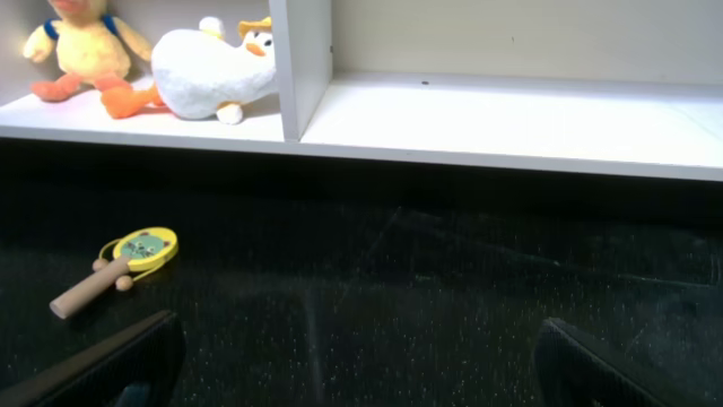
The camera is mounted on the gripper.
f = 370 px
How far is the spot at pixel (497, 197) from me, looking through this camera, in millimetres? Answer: 401 mm
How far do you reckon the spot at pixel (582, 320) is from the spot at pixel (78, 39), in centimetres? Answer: 52.9 cm
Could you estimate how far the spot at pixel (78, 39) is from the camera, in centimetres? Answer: 37.3 cm
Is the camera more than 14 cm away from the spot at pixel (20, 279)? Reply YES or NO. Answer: YES
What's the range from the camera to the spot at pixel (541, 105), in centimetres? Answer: 37.7 cm
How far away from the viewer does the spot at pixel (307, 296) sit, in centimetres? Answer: 29.3 cm
